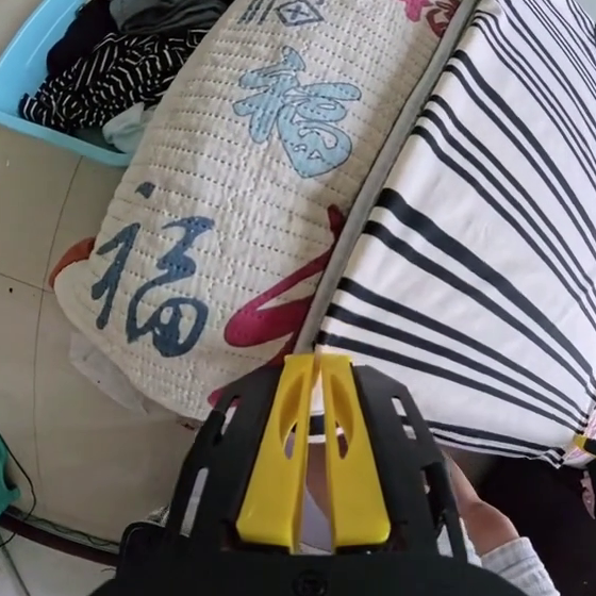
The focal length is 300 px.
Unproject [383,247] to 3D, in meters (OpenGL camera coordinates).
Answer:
(0.046, 0.028, -0.160)

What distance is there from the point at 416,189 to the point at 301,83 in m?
0.092

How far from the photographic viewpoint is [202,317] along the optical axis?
0.515ft

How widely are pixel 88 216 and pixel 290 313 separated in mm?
592

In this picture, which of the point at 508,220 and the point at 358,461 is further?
the point at 508,220

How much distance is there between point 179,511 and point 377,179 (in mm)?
182

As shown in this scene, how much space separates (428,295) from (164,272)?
0.505 ft

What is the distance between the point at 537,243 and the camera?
7.86 inches

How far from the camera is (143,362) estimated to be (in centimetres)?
16.5

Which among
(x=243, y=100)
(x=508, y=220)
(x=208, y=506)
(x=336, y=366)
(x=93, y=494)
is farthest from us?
(x=93, y=494)

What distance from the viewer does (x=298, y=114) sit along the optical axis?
0.511ft

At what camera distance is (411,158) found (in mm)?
155

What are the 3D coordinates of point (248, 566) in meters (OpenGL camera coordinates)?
(-0.011, -0.050, -0.041)

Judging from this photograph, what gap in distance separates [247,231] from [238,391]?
91 millimetres

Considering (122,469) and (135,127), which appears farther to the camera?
(122,469)

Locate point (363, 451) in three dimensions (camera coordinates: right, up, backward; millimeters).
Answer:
(18, -42, -73)

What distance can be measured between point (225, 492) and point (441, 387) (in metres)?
0.181

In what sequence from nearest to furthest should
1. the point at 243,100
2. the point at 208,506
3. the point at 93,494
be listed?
the point at 208,506 → the point at 243,100 → the point at 93,494

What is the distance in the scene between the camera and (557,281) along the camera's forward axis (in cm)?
21.4

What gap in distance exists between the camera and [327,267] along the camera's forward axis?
0.561ft

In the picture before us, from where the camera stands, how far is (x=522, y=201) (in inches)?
7.43

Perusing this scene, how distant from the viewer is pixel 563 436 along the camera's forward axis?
28.8cm

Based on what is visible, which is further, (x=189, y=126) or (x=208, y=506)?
(x=189, y=126)
